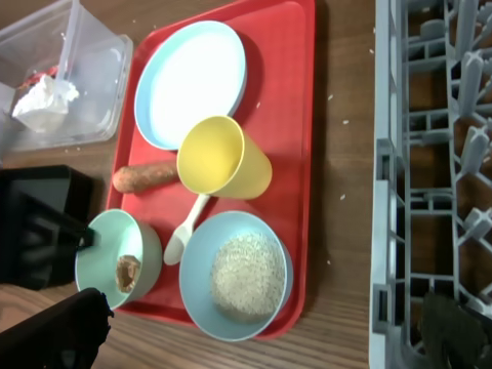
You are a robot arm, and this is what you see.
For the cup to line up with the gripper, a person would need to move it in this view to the right.
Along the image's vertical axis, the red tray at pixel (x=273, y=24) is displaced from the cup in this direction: up.
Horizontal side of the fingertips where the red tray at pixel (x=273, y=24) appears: right
